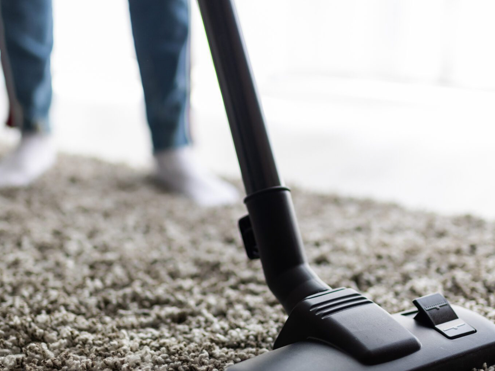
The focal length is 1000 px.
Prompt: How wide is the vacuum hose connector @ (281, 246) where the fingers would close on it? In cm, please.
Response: To grasp the vacuum hose connector @ (281, 246), the gripper must open about 4.1 cm.

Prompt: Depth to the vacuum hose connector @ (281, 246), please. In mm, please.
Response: The vacuum hose connector @ (281, 246) sits 919 mm from the camera.

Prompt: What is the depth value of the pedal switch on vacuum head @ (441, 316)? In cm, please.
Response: Looking through the camera, the pedal switch on vacuum head @ (441, 316) is about 88.1 cm away.

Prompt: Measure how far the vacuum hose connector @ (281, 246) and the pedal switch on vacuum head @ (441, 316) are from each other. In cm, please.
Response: Going straight from the vacuum hose connector @ (281, 246) to the pedal switch on vacuum head @ (441, 316) covers 15.7 cm.

